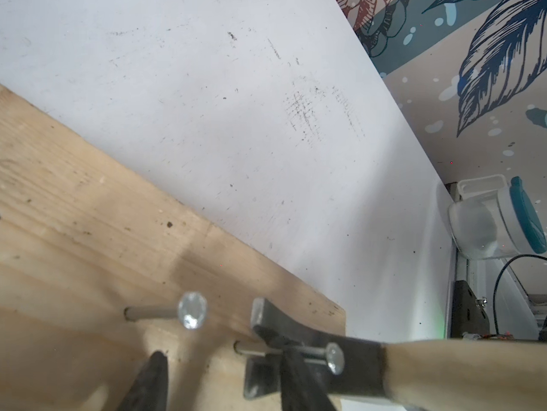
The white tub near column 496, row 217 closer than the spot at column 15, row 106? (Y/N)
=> N
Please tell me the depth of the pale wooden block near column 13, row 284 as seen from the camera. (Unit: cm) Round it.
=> It's roughly 7 cm from the lens.
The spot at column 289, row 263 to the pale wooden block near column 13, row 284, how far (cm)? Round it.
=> They're about 17 cm apart.
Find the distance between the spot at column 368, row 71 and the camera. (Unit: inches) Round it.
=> 17 in from the camera.
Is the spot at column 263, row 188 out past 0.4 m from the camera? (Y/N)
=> N
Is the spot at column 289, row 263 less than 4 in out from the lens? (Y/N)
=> N
